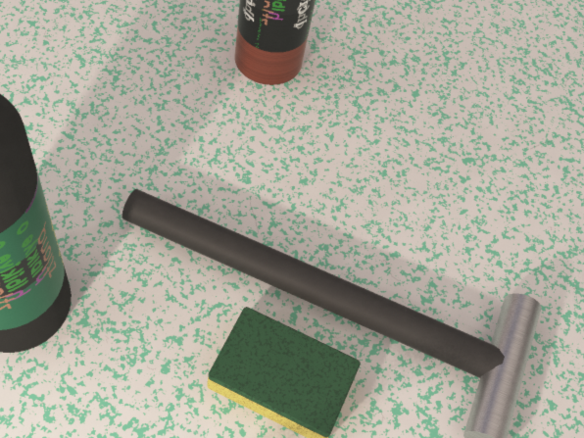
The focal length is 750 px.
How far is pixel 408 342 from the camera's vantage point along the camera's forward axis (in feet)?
1.72

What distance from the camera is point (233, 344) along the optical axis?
0.49 meters

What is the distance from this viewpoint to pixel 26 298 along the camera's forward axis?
44.3 cm

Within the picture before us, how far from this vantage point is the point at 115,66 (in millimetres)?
635

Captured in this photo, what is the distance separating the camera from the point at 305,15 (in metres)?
0.59

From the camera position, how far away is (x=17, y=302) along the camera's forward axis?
440mm

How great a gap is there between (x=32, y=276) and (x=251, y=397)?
6.15 inches

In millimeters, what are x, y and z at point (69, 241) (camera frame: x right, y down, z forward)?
(-164, 17, 545)

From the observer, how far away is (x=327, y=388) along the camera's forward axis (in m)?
0.49

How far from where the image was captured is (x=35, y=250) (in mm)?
417

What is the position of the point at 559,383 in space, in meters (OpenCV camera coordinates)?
(0.191, 0.117, 0.539)

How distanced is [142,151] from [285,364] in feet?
0.70

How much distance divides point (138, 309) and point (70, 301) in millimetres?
48

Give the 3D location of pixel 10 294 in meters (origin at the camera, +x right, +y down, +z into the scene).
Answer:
(-0.163, 0.044, 0.429)

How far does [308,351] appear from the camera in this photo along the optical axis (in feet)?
1.64
